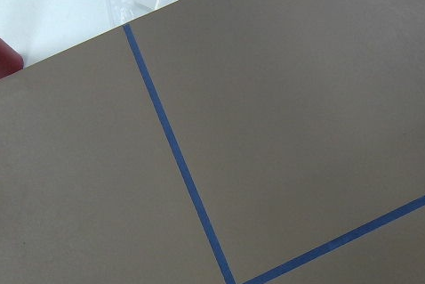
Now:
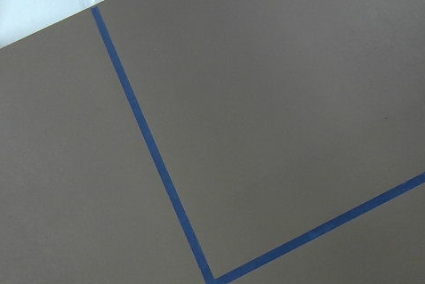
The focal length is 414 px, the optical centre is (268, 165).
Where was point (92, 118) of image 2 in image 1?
[122, 130]
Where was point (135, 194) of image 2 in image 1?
[162, 203]
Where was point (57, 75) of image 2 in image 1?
[90, 88]
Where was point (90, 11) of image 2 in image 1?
[122, 28]
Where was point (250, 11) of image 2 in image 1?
[274, 30]
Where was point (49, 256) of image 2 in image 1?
[79, 260]
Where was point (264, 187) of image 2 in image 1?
[285, 198]
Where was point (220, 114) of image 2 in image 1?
[244, 128]
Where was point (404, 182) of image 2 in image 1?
[420, 197]
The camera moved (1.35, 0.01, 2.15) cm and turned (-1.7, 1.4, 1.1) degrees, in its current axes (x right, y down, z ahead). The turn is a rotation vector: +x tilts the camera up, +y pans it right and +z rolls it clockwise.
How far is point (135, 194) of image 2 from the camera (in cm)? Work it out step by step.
Match in image 1: (162, 203)
Lens distortion: small
Corrected for the turn = (162, 203) rotated by (1.7, -1.4, -1.1) degrees = (152, 193)
Shift in x = 152 - 135 = 17 px
Pixels from centre = 152 - 268 = -116 px
Depth = (focal length * move right - pixels from centre * move ahead) / shift = (414 * 1.35 - (-116) * 2.15) / 17 = (558.9 - (-249.4)) / 17 = 808.3 / 17 = 47.5 cm
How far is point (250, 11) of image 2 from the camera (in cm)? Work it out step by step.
Match in image 1: (274, 30)
Lens distortion: small
Corrected for the turn = (274, 30) rotated by (1.7, -1.4, -1.1) degrees = (261, 16)
Shift in x = 261 - 250 = 11 px
Pixels from centre = 261 - 268 = -7 px
Depth = (focal length * move right - pixels from centre * move ahead) / shift = (414 * 1.35 - (-7) * 2.15) / 11 = (558.9 - (-15.05)) / 11 = 573.95 / 11 = 52.2 cm
